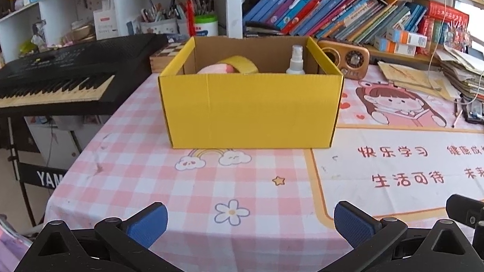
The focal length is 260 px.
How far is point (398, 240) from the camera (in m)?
0.08
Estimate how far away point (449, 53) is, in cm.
63.0
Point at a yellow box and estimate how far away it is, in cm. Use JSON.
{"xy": [271, 108], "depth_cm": 33.6}
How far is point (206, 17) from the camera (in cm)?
76.5
